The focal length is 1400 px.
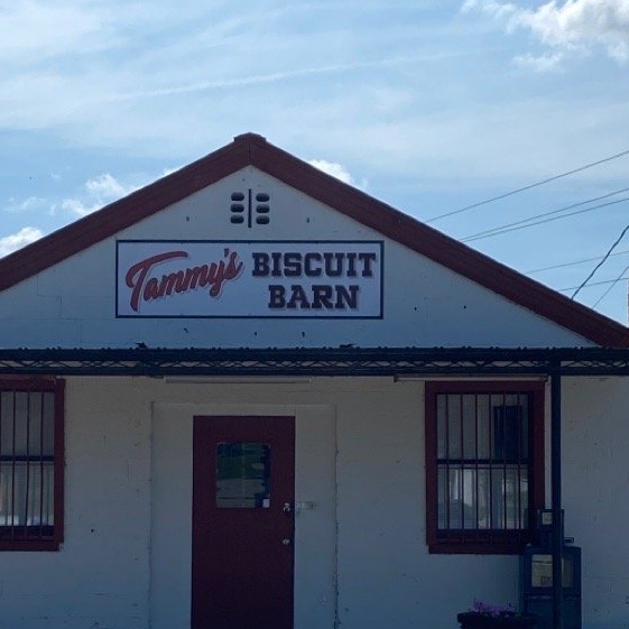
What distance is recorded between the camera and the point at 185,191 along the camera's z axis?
13.4 metres

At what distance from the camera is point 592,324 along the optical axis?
1325 cm

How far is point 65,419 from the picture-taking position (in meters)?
13.6

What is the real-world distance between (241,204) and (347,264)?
117 centimetres

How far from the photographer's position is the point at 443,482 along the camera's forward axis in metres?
13.6

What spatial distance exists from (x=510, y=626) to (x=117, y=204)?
17.6 feet

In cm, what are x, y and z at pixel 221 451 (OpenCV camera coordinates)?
(-91, 133, 1365)

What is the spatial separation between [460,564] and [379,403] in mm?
1718

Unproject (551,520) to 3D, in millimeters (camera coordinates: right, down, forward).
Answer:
(2180, 1903, 13016)

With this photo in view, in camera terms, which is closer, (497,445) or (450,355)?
(450,355)

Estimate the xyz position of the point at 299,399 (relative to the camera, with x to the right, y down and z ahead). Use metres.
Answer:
(-0.14, 0.83, 13.60)

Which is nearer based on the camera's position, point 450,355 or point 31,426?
point 450,355

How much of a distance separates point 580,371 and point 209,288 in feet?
11.9

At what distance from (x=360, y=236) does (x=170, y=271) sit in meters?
1.85

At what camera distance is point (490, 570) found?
1344cm

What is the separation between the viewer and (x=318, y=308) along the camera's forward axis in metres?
13.4

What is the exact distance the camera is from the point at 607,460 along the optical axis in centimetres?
1352

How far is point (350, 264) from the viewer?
13.4 meters

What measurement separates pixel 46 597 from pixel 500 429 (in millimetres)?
4681

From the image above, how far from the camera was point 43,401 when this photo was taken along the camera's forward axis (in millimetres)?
13655
